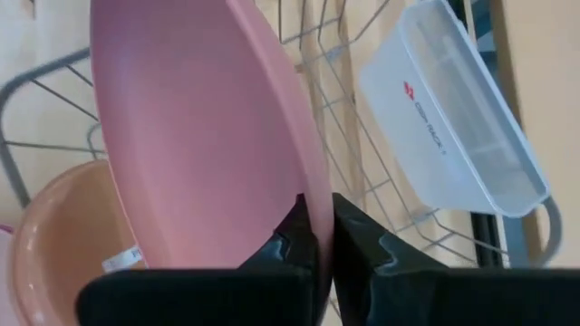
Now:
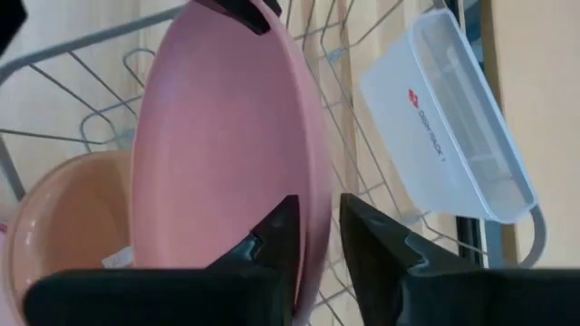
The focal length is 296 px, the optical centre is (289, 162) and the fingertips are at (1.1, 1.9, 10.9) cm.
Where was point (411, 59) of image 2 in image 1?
[403, 49]
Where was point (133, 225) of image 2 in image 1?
[132, 227]
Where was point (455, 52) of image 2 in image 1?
[452, 41]
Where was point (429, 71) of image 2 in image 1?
[423, 60]
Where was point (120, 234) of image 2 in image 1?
[114, 238]
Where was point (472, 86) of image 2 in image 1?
[473, 76]
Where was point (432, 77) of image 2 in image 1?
[427, 67]
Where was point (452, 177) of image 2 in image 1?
[454, 171]
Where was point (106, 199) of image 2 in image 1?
[106, 205]
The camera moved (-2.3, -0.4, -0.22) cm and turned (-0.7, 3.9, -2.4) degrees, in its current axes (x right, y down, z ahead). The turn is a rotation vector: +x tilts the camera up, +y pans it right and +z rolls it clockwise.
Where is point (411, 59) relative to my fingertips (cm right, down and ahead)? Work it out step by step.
In image 1: (403, 49)
Lens distortion: small
With the camera's turn undone = (403, 49) rotated by (0.7, -3.9, 2.4) degrees = (385, 52)
Shift in x = 385 − 411 = -26 px
Pixels from centre = 385 − 289 = 96 px
Depth = (focal length × move right − pixels from centre × move ahead) / shift = (296 × (-2.3) − 96 × (-0.22)) / (-26) = (-680.8 − (-21.12)) / (-26) = -659.68 / (-26) = 25.4 cm
Right of the camera = (x − centre x) × depth / focal length = (411 − 289) × 25.4 / 296 = 10.5 cm
Down from the camera = (y − centre y) × depth / focal length = (59 − 162) × 25.4 / 296 = -8.8 cm
Offset = (right, down, depth) − fingertips = (10.5, -8.8, 25.4) − (1.1, 1.9, 10.9) = (9.4, -10.7, 14.5) cm
Would closing now pinch that exact spot? no
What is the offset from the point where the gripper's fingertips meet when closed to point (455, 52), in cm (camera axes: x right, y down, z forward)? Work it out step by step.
In image 1: (452, 41)
Lens distortion: small
With the camera's turn undone = (452, 41) rotated by (0.7, -3.9, 2.4) degrees = (432, 47)
Shift in x = 432 − 455 = -23 px
Pixels from centre = 432 − 289 = 143 px
Depth = (focal length × move right − pixels from centre × move ahead) / shift = (296 × (-2.3) − 143 × (-0.22)) / (-23) = (-680.8 − (-31.46)) / (-23) = -649.34 / (-23) = 28.2 cm
Right of the camera ≈ 15.9 cm
Down from the camera ≈ -10.6 cm
Offset = (right, down, depth) − fingertips = (15.9, -10.6, 28.2) − (1.1, 1.9, 10.9) = (14.8, -12.5, 17.3) cm
Would closing now pinch that exact spot? no
